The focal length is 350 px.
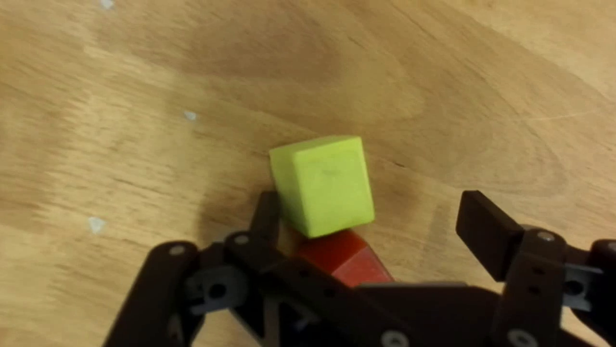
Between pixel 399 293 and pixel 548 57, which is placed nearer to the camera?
pixel 399 293

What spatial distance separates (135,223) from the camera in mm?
146

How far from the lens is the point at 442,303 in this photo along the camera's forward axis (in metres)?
0.09

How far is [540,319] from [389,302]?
3.2 centimetres

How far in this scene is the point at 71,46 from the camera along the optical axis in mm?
132

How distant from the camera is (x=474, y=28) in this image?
167 mm

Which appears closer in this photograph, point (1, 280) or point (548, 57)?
point (1, 280)

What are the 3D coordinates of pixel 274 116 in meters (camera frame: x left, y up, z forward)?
(0.015, 0.025, 0.152)

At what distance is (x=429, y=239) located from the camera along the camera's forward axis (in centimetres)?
17.9

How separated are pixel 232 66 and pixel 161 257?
3.23 inches

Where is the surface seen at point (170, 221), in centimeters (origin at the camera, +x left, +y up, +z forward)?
(5.9, -1.9, 14.9)

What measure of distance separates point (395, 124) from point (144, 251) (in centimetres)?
12.4

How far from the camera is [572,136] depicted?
0.619 feet

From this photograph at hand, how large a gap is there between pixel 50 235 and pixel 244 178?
7.9 cm

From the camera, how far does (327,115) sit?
0.16 meters

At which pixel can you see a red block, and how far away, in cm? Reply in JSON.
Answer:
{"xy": [353, 262], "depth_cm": 14.1}

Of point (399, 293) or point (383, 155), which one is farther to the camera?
point (383, 155)

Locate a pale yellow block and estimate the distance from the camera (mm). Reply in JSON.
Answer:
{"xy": [332, 188], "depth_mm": 134}

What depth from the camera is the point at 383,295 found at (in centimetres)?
9.1
